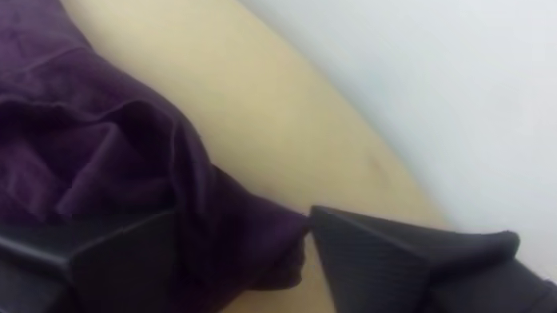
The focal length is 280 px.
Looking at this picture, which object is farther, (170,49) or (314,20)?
(314,20)

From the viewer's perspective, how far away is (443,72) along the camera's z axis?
295 millimetres

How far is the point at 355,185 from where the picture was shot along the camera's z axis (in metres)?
0.231

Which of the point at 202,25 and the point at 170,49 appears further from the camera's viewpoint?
the point at 202,25

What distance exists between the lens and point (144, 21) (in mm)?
191

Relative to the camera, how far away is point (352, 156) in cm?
24.6

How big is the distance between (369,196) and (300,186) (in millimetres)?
76

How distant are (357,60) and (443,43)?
125mm

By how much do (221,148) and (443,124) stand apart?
31.3 centimetres

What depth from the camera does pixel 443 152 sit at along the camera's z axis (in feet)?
1.168

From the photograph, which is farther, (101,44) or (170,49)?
(170,49)

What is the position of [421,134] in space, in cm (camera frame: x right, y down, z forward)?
(20.9, -2.9, 36.1)

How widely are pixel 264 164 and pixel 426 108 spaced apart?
268mm

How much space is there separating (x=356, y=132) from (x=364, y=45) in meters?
0.146

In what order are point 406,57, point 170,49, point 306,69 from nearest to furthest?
point 170,49 → point 306,69 → point 406,57

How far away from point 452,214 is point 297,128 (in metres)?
0.363

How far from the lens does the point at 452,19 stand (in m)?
0.250

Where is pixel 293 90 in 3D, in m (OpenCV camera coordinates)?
(0.014, -0.059, 0.244)

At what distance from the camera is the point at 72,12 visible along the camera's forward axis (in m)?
0.155

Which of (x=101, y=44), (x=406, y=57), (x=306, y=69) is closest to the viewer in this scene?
(x=101, y=44)

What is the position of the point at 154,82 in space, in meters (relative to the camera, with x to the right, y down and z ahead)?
(-0.086, -0.051, 0.172)

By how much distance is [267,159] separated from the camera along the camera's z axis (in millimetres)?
195

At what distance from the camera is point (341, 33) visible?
0.339 meters
